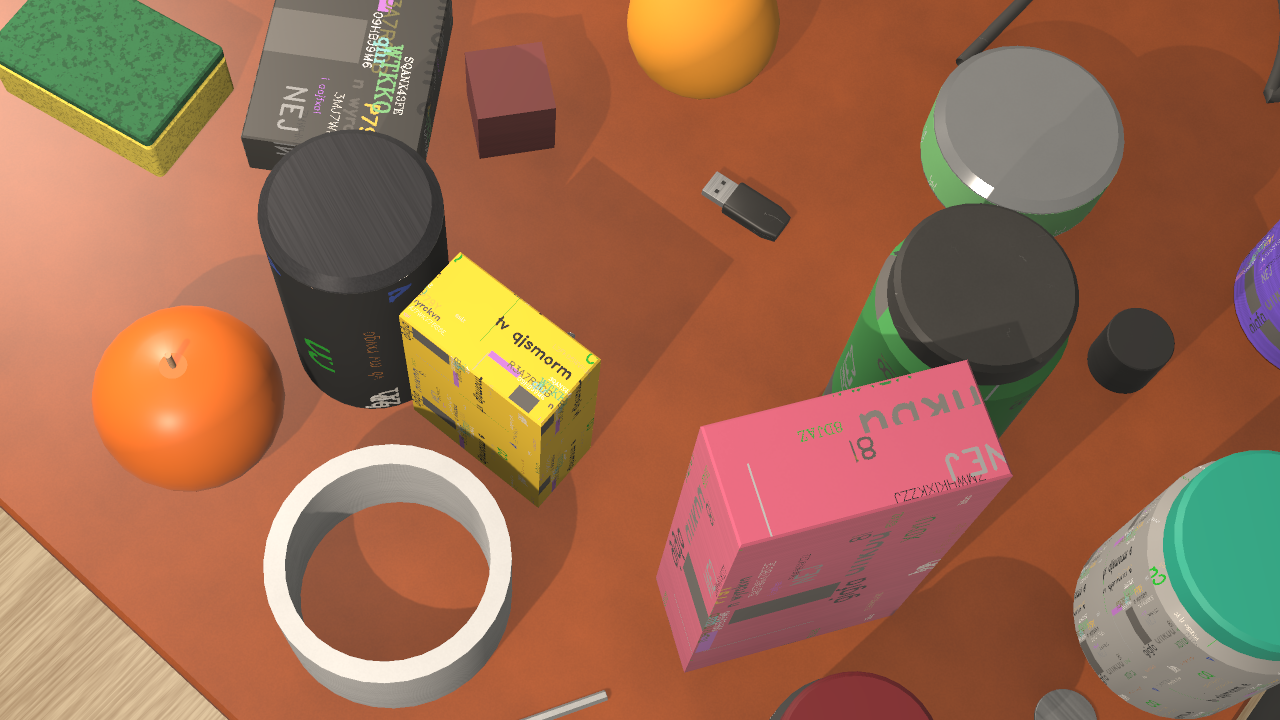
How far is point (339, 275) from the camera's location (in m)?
0.574

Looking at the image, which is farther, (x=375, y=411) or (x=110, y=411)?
(x=375, y=411)

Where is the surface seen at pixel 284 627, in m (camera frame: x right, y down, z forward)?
(-0.130, 0.098, 0.600)

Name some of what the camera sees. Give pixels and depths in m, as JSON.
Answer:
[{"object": "cylinder", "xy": [1130, 350], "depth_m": 0.689}, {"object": "plug", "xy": [747, 207], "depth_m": 0.725}]

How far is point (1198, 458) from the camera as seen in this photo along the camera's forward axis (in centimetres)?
70.2

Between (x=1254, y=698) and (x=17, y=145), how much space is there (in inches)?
50.56

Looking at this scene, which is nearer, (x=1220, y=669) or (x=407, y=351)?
(x=1220, y=669)

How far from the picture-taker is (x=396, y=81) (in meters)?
0.715

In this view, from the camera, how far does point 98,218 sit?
0.710m

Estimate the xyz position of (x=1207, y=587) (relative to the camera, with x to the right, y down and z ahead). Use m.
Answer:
(0.195, 0.078, 0.564)

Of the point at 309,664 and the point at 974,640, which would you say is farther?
the point at 974,640

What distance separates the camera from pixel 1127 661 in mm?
627

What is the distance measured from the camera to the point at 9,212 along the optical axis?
0.708m

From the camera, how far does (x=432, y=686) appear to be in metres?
0.617

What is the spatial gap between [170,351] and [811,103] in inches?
12.33

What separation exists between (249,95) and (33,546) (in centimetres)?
95.1

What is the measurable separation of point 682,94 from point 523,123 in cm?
7.3

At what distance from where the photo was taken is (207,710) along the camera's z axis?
1504 mm
